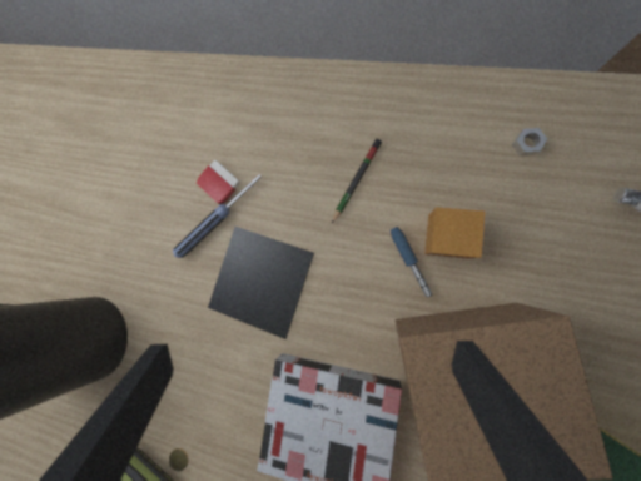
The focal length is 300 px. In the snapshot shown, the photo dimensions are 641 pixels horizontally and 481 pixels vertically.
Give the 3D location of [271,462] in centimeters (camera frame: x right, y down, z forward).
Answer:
(-4.1, 18.4, 24.7)

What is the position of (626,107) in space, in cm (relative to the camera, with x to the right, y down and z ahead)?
(24.6, -10.7, 24.0)

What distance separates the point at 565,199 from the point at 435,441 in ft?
0.692

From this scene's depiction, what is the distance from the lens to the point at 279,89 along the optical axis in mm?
299

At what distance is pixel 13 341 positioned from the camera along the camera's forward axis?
0.708ft

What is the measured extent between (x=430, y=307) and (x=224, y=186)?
0.221 m

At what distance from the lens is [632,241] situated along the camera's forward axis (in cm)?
23.1

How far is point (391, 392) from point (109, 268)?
0.307m

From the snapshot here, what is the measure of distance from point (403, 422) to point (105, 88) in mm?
463

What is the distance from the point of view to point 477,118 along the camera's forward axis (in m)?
0.261

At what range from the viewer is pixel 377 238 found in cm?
26.8

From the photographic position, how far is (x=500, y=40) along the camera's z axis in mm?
454

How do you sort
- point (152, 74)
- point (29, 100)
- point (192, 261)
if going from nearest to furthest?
1. point (192, 261)
2. point (152, 74)
3. point (29, 100)

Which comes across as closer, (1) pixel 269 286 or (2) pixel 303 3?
(1) pixel 269 286

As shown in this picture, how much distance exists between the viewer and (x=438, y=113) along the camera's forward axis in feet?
0.878

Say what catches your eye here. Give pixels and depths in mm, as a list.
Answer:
- screwdriver (207, 226): 287 mm
- tile (261, 282): 283 mm
- plug (410, 258): 251 mm
- pencil (357, 178): 270 mm
- cube (455, 233): 223 mm
- box (328, 422): 241 mm

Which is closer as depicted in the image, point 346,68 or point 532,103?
point 532,103

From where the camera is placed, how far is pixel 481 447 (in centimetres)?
17.6
